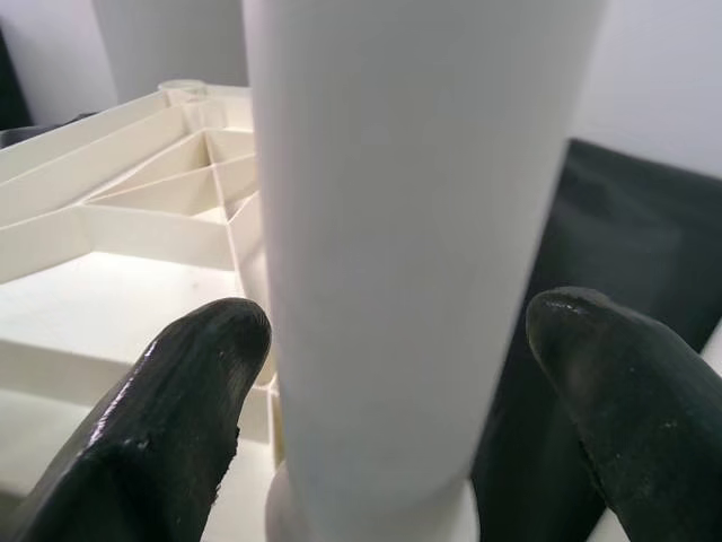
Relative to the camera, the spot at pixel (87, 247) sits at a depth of thirty-one centimetres.
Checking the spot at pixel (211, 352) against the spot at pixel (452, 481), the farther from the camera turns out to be the spot at pixel (452, 481).
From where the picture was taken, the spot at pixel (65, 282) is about twenty-seven centimetres away.
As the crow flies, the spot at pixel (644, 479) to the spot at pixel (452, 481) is four centimetres.
